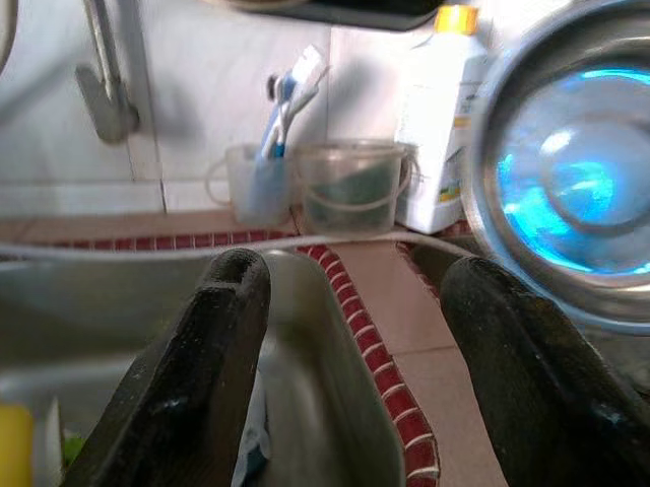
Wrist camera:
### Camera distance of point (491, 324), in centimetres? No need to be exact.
about 8 cm

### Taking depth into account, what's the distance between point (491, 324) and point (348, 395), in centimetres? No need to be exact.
about 28 cm

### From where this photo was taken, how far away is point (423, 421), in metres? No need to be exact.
about 0.24 m

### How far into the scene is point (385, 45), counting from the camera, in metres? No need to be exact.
about 0.46 m

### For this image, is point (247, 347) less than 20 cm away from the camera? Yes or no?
yes

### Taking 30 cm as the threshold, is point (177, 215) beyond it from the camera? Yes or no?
yes

